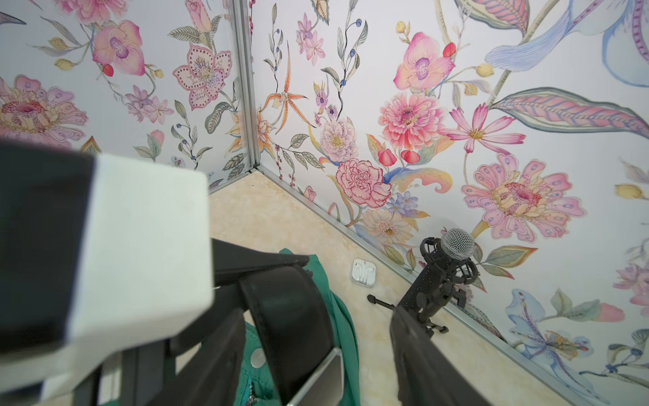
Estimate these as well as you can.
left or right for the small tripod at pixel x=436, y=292 Hmm, right.
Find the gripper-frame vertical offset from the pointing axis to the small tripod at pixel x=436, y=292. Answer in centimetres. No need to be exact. Move the gripper 20 centimetres down.
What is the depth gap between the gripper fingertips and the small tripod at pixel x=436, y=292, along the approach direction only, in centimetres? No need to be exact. About 20 centimetres along the axis.
